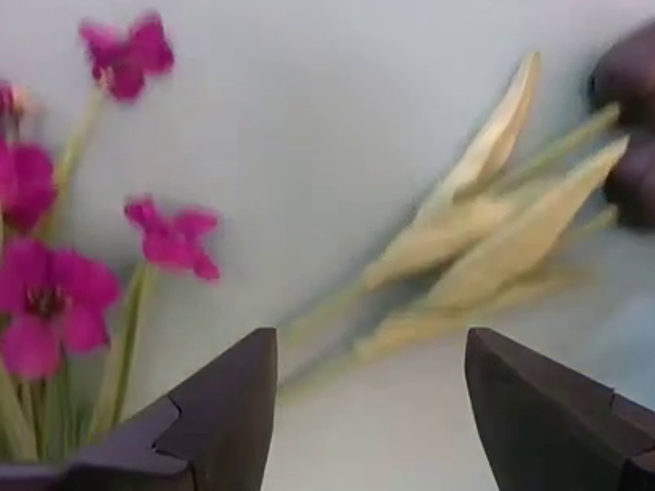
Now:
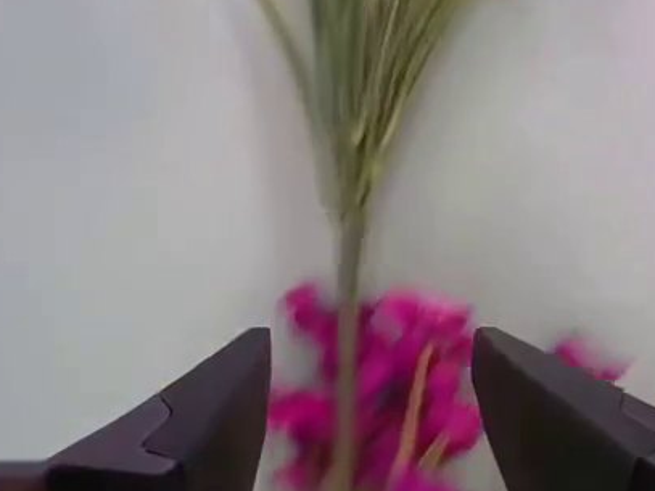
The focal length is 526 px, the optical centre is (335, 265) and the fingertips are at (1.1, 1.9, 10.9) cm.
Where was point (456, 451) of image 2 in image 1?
[21, 219]
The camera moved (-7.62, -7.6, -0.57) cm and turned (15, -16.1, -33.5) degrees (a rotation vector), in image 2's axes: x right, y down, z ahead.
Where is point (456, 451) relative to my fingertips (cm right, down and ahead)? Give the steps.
In image 1: (21, 219)
Lens distortion: small
Corrected for the turn = (21, 219) rotated by (-15, 16.1, 33.5) degrees = (224, 242)
Parallax in x = 224 − 456 = -232 px
Pixels from centre = 224 − 335 = -111 px
Depth = (focal length × move right − pixels from centre × move ahead) / parallax = (526 × (-7.62) − (-111) × (-0.57)) / (-232) = (-4008.12 − 63.27) / (-232) = -4071.39 / (-232) = 17.5 cm
Right of the camera = (x − centre x) × depth / focal length = (456 − 335) × 17.5 / 526 = 4.0 cm
Down from the camera = (y − centre y) × depth / focal length = (451 − 265) × 17.5 / 526 = 6.2 cm
Offset = (right, down, depth) − fingertips = (4.0, 6.2, 17.5) − (1.1, 1.9, 10.9) = (2.9, 4.3, 6.6) cm
Is that point where the fingertips would close? no
